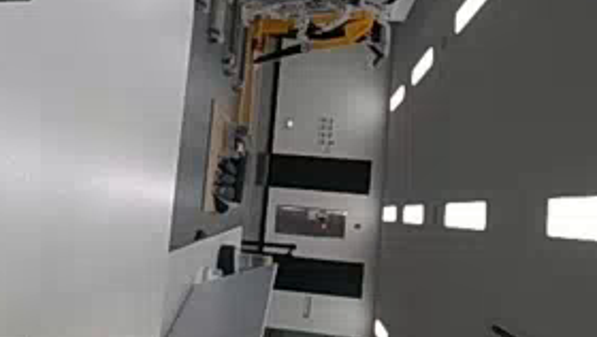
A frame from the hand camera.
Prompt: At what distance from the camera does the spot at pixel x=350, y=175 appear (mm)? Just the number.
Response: 9364

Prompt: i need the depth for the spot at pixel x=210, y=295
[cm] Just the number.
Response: 115.6

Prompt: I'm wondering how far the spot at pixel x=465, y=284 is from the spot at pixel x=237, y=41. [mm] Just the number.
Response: 3579

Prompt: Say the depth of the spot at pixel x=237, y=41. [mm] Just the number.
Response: 5160

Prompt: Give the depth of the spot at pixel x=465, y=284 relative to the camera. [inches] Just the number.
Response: 194.7

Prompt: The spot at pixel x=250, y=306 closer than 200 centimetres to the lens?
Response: Yes.

